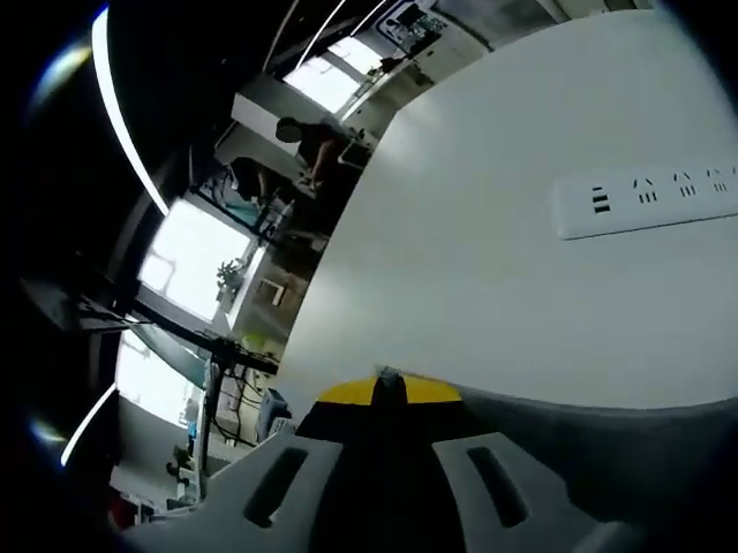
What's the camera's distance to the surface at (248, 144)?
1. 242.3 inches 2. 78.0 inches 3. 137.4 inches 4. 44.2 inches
3
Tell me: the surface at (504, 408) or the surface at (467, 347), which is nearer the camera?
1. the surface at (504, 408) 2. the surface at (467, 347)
1
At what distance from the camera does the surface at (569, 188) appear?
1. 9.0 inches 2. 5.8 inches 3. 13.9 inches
2
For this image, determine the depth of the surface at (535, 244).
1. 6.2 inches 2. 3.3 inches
1
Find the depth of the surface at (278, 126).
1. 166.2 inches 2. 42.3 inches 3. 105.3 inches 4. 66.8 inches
4
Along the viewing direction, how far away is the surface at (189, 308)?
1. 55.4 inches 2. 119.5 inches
2
